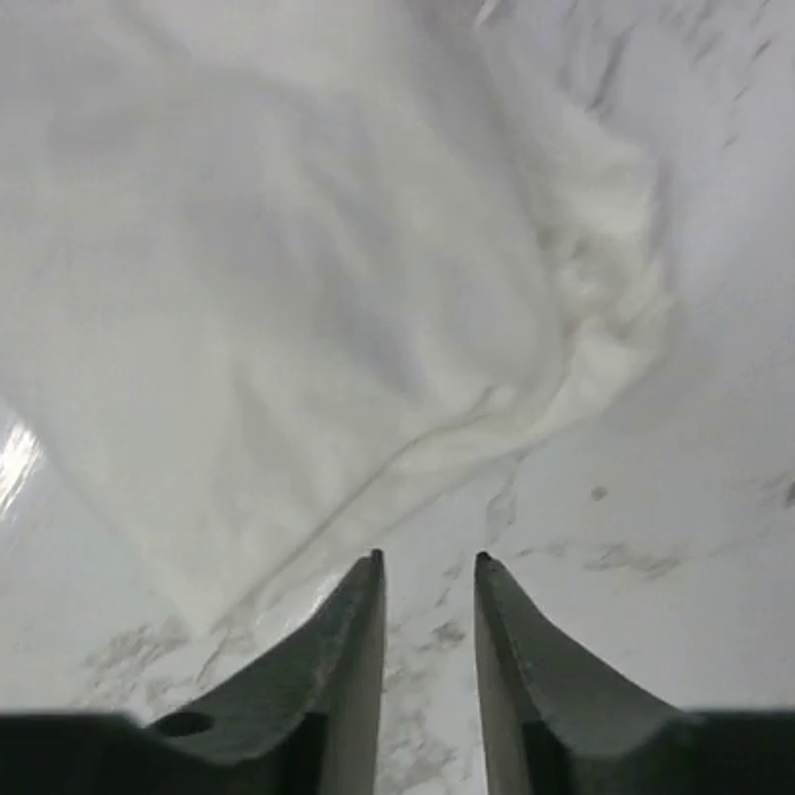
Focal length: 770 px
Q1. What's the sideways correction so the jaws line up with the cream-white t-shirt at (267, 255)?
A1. left: 5.6 centimeters

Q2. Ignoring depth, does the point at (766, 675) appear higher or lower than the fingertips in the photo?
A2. lower

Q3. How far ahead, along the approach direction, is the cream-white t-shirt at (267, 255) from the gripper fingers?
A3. 14.6 centimeters

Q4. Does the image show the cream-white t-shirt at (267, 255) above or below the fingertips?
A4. above

